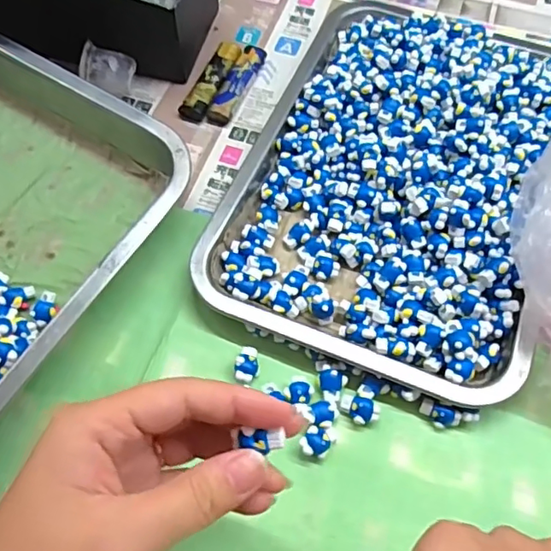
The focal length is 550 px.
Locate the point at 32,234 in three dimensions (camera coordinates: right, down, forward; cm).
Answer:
(-16.7, -2.8, 37.9)

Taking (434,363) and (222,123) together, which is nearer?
(434,363)

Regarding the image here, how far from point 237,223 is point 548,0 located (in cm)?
36.7

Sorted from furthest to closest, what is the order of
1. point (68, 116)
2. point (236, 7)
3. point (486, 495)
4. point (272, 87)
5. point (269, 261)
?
point (236, 7) → point (272, 87) → point (68, 116) → point (269, 261) → point (486, 495)

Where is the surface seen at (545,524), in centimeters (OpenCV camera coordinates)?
(14.3, 13.2, 29.3)

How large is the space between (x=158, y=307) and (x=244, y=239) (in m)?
0.072

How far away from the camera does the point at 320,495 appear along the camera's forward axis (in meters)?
0.300

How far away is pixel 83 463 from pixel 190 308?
173 mm

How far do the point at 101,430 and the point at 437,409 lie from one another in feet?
0.641

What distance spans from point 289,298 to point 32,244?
7.08 inches

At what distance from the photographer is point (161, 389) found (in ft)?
0.671

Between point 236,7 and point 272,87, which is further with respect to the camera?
point 236,7

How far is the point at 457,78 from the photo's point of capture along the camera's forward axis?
39.9 centimetres

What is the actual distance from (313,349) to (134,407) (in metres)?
0.152

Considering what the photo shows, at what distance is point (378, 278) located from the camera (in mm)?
344

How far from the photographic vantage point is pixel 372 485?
0.303 m

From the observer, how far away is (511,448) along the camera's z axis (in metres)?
0.311

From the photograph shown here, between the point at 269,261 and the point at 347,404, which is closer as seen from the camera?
the point at 347,404

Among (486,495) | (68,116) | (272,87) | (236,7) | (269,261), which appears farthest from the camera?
(236,7)

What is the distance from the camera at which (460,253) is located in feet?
1.127

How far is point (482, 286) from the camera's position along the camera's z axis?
341mm

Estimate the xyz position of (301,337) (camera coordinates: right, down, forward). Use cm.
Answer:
(1.6, 3.7, 33.6)

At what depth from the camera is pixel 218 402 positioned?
21.0cm
